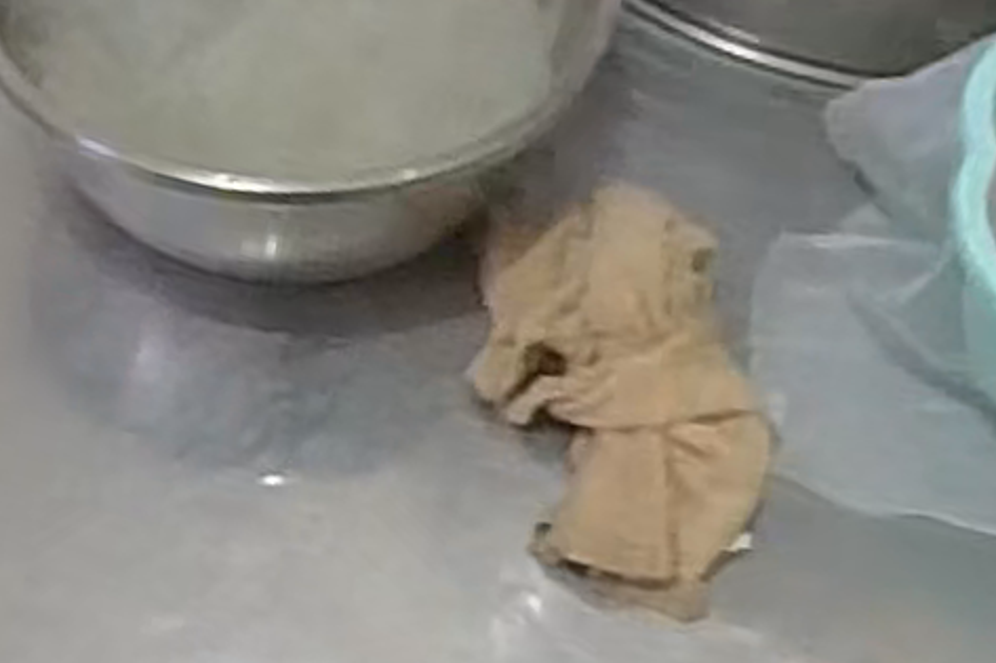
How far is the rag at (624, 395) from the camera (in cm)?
73.3
